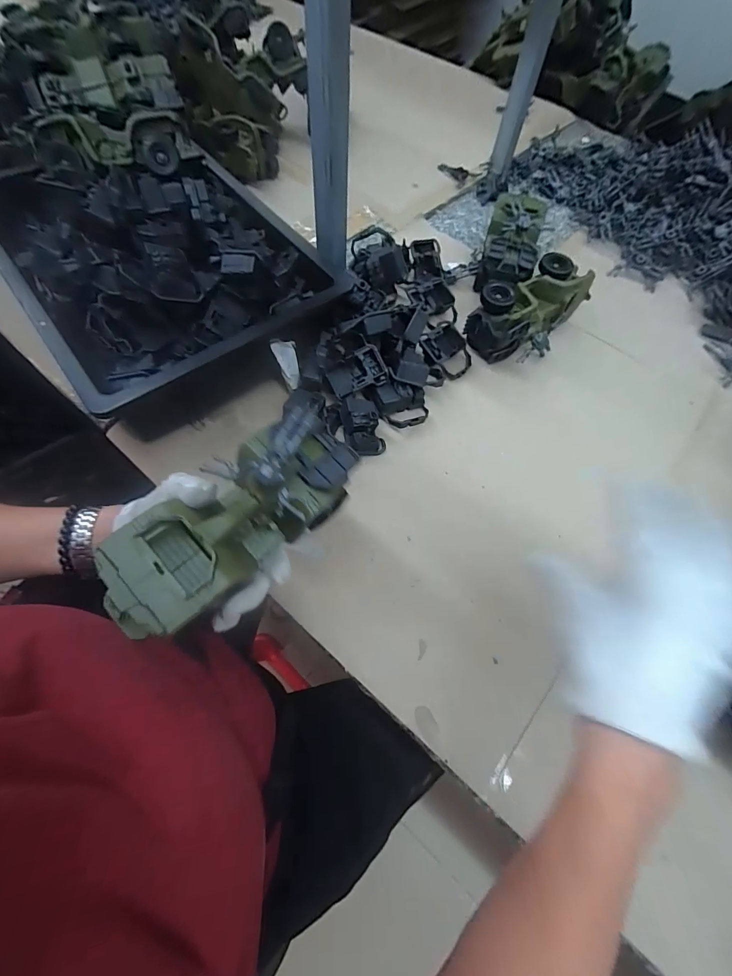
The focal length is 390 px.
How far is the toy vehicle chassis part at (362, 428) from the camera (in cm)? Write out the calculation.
Edges: (354, 394), (368, 456)
True size: about 7.7 cm
Size in pixels = sqrt((368 - 354)^2 + (456 - 394)^2) = 64 px
Depth = focal length * true size / size in pixels = 390 * 7.7 / 64 = 46.9 cm
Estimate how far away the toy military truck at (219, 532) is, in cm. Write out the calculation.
Edges: (110, 618), (339, 442)
True size: about 21.0 cm
Size in pixels = sqrt((339 - 110)^2 + (618 - 442)^2) = 289 px
Depth = focal length * true size / size in pixels = 390 * 21.0 / 289 = 28.3 cm
